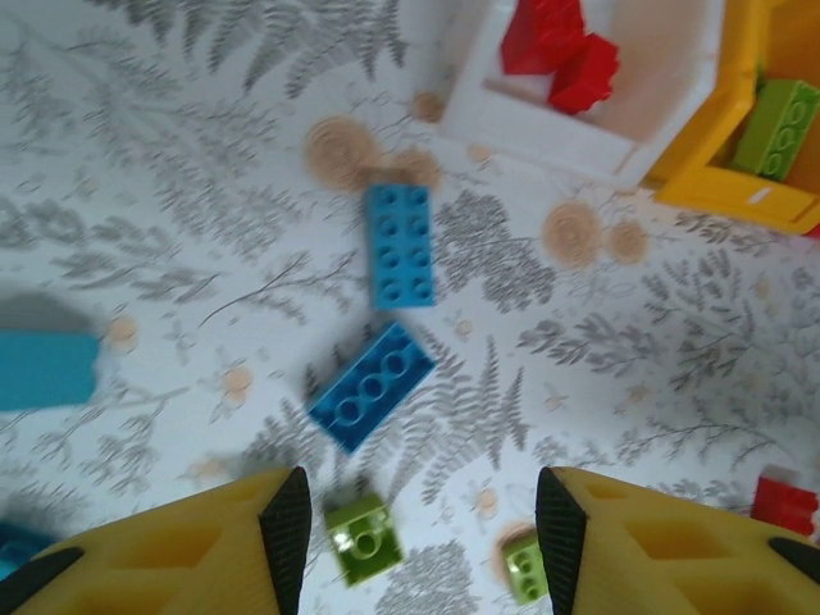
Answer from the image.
Who's farther from the camera here, the white bin @ (668, 39) or the yellow-orange bin @ (789, 41)? Answer: the yellow-orange bin
Quick check: the lime green plastic brick @ (360, 528) wider than 4cm? Reply YES or NO. Answer: NO
From where this photo was taken, how far away is the lime green plastic brick @ (360, 528) in cm? Answer: 24.6cm
